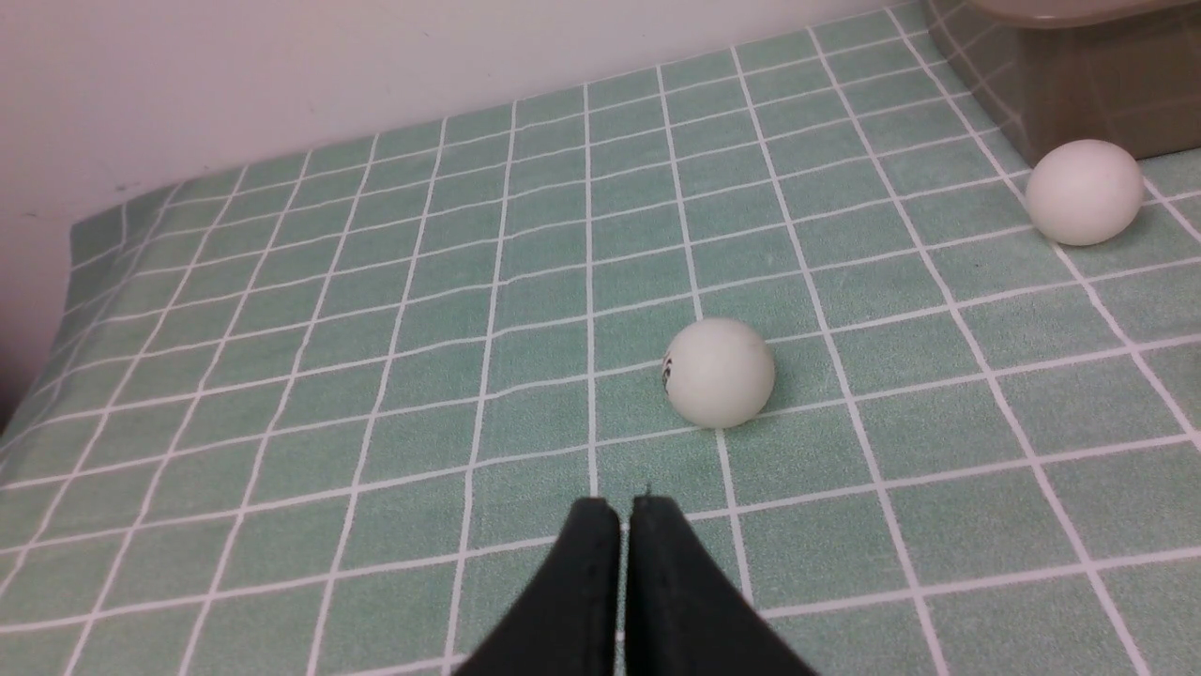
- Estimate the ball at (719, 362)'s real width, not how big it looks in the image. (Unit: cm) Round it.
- 4 cm
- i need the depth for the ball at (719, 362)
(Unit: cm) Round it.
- 29 cm
